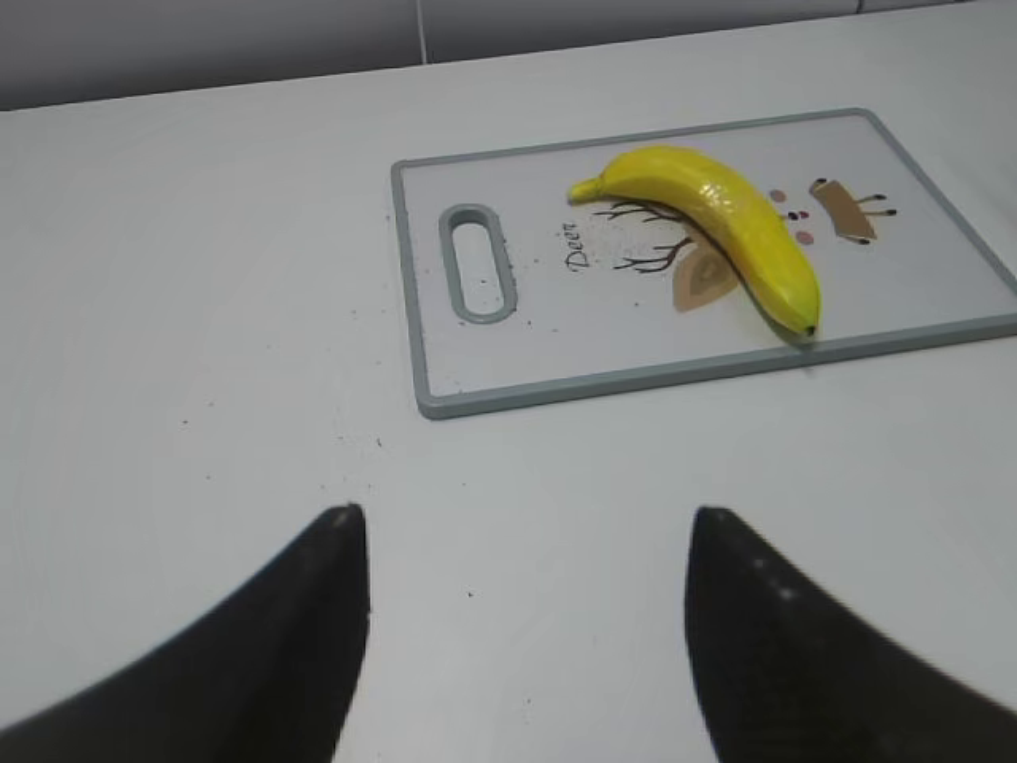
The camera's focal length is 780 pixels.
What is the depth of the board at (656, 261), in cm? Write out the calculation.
True size ≈ 36.0 cm
Endpoints: (403, 291), (970, 225)
Size in pixels = √((970 - 403)² + (291 - 225)²) = 571 px
Distance = focal length · true size / size in pixels = 780 · 36.0 / 571 = 49.2 cm
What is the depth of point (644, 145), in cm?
56.4
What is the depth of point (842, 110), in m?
0.582
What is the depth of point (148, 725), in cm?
6.5
